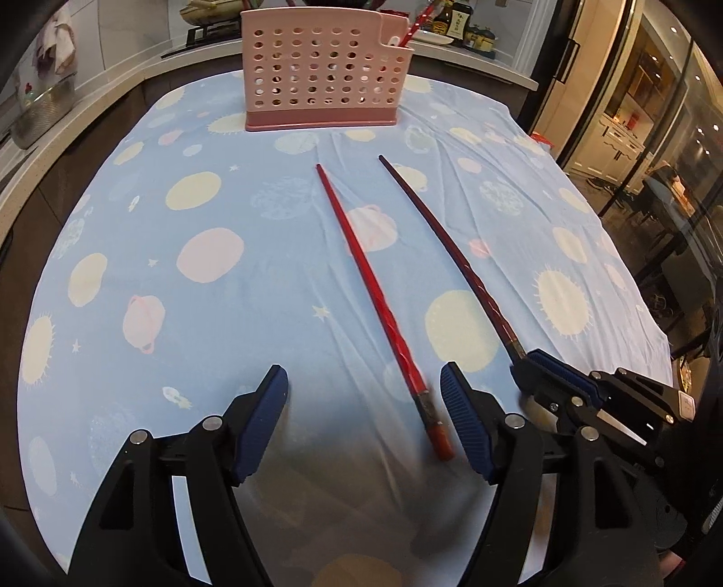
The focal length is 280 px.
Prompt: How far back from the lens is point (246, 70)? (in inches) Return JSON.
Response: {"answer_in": 7.8}

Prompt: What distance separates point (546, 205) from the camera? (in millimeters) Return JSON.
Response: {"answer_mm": 259}

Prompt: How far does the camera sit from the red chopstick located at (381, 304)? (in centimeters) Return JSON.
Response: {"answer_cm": 16.2}

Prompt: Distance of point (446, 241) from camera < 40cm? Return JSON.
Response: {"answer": true}

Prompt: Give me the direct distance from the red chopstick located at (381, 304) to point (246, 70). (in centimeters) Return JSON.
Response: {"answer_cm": 27.1}

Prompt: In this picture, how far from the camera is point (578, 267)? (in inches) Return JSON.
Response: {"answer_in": 8.4}

